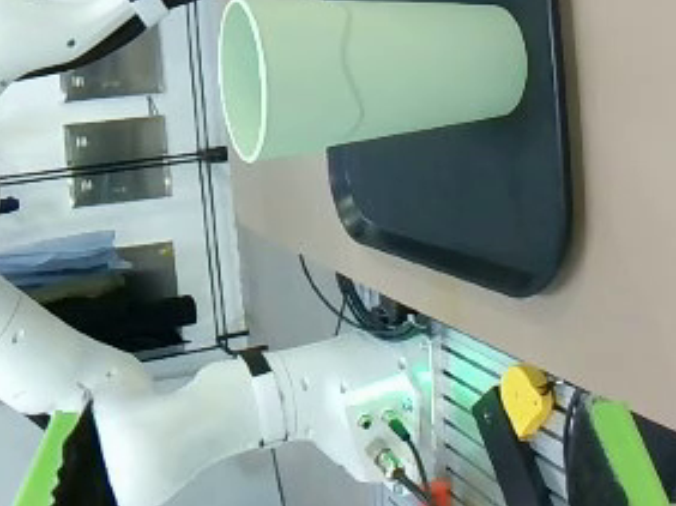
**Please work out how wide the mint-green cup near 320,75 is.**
roughly 7 cm

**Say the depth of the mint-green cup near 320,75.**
roughly 43 cm

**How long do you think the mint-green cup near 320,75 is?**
roughly 17 cm

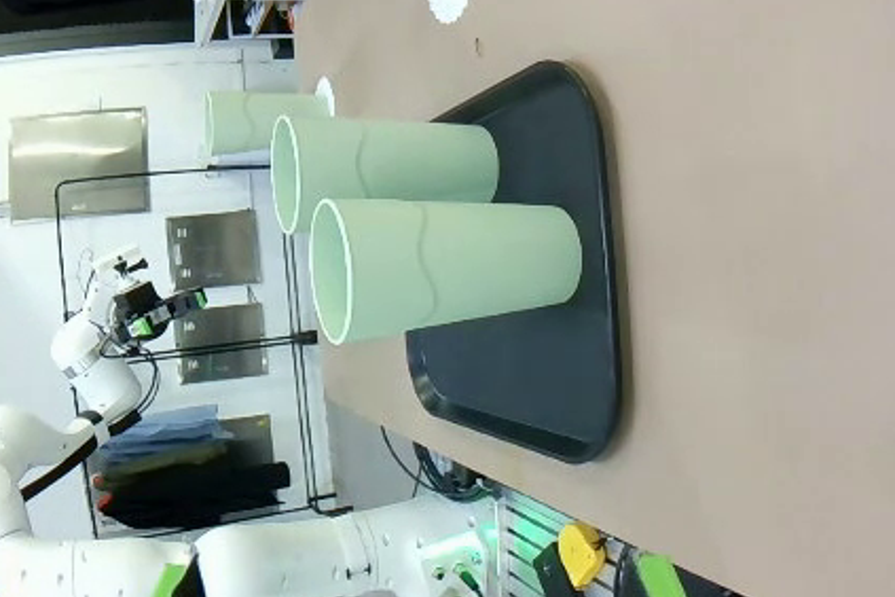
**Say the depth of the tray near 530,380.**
roughly 56 cm

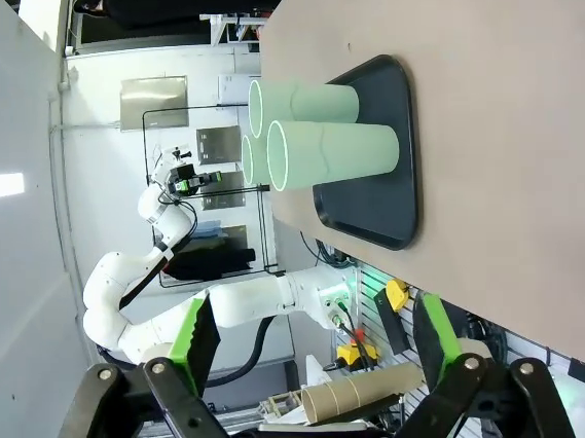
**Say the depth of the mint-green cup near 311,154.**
roughly 43 cm

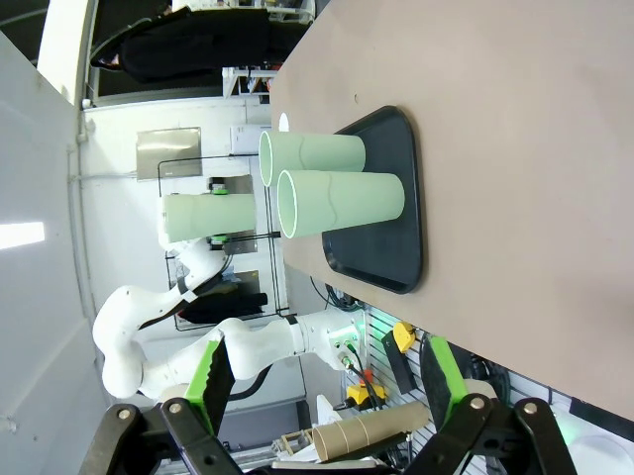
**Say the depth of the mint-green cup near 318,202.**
roughly 42 cm

